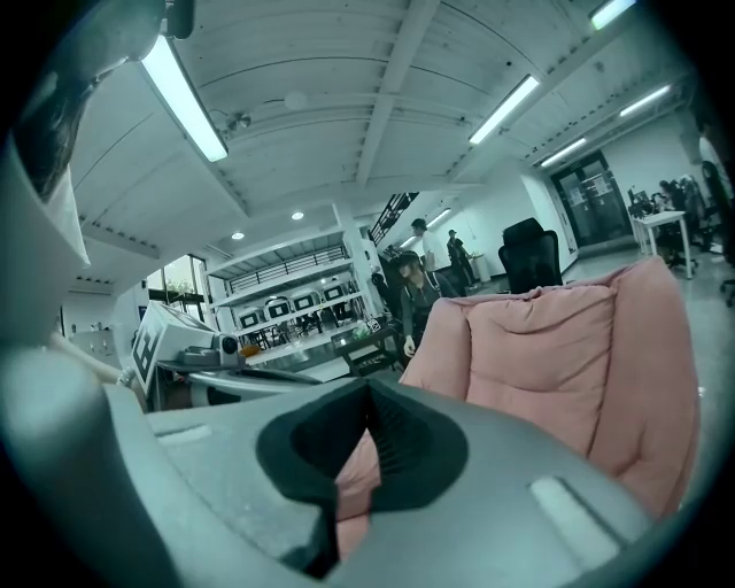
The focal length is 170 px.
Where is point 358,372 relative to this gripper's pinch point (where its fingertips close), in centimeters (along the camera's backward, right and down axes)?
(-136.9, -7.2, 64.6)

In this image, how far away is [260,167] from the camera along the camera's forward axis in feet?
5.744

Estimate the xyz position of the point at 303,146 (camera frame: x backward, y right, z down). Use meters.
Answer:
(-1.719, -0.807, -1.873)

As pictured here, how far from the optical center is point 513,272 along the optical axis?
1.232m

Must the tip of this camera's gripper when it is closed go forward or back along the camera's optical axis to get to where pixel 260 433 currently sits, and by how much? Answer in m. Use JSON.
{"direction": "back", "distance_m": 0.066}

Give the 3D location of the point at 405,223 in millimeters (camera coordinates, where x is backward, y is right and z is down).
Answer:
(-5119, 1192, -2231)

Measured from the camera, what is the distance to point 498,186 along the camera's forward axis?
10.337ft

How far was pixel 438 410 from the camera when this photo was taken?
0.204ft

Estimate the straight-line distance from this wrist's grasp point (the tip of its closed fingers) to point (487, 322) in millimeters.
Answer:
457

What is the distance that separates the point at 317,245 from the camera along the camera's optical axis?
2.443 m

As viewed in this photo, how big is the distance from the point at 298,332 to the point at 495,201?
5.240 meters

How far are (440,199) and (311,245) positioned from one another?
3.862 meters

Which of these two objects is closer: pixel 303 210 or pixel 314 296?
pixel 314 296

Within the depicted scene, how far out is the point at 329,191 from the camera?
265.4 cm

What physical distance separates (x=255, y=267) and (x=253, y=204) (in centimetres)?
110.5

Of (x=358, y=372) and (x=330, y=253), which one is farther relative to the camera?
(x=330, y=253)

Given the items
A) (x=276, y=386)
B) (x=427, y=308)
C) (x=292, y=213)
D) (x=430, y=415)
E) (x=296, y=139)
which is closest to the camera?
(x=430, y=415)

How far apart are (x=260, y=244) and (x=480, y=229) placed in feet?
18.433

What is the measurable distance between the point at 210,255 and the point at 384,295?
4656 mm

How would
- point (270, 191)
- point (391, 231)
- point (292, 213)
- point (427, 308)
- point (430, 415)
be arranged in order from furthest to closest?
point (391, 231)
point (292, 213)
point (270, 191)
point (427, 308)
point (430, 415)

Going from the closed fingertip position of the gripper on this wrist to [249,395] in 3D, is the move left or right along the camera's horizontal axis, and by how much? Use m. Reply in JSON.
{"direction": "left", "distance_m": 0.071}

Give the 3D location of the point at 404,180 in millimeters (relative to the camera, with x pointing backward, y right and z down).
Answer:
(-3016, 729, -2243)

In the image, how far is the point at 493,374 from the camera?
1.234 feet

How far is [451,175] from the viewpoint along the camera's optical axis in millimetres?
3133

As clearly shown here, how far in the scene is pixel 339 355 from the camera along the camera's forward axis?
1.324m

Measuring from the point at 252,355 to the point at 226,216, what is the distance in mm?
2274
